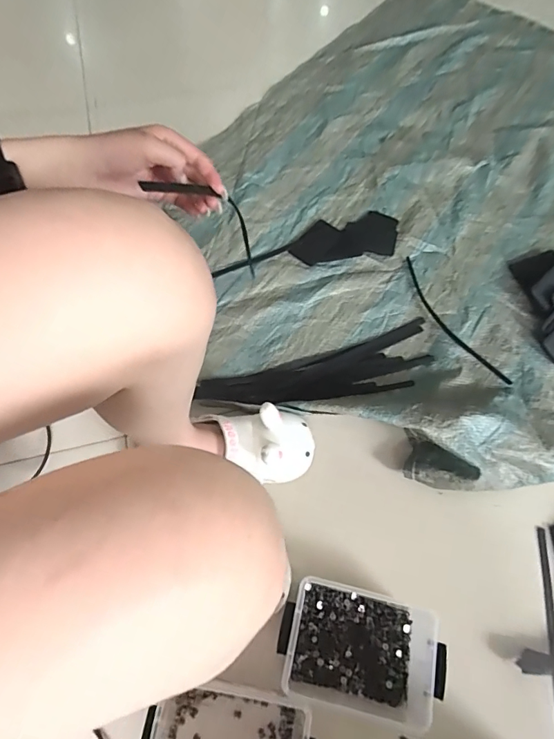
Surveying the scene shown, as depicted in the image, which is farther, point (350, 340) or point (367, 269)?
point (367, 269)

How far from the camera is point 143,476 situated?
0.593 feet

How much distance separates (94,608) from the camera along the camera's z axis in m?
0.17

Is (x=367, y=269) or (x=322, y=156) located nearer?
(x=367, y=269)

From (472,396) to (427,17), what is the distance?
1.22 metres

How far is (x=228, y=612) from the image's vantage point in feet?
0.61

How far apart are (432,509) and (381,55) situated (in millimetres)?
1164

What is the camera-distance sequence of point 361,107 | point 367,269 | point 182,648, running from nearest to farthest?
point 182,648, point 367,269, point 361,107

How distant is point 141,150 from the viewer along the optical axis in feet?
1.21

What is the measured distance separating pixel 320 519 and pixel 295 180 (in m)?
0.72

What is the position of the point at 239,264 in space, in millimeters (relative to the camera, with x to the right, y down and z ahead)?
(-72, -202, 833)

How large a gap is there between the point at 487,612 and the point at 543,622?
7.8 cm

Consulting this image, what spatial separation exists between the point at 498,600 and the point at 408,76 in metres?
1.27

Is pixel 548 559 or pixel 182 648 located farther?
pixel 548 559

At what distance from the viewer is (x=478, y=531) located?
643 millimetres

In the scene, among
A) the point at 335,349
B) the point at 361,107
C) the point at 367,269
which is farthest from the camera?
the point at 361,107

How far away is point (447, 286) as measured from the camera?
0.83 metres

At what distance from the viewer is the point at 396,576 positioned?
23.92 inches

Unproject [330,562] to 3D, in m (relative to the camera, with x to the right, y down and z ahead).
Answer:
(0.076, 0.275, 0.619)

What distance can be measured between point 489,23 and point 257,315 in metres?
1.24

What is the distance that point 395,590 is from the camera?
598mm

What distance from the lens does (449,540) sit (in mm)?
636

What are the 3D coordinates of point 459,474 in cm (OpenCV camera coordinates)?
(25.7, 14.7, 61.0)
